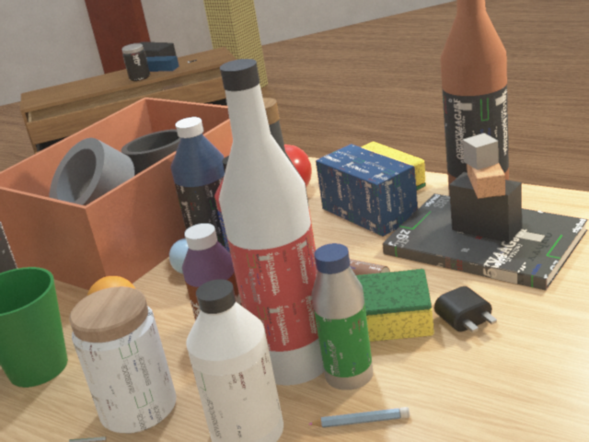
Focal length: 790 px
Q1. Say how far point (513, 140) is from the bottle near (233, 368). In centimetres, please. Digits only.
A1. 236.8

Q2. Is the bottle near (233, 368) further away from the camera than the cup near (30, 328)? True or false?
A2. False.

Q3. How far off is the plug near (464, 309) from whoever took this picture, in centimetres? Digits only.
A3. 76.5

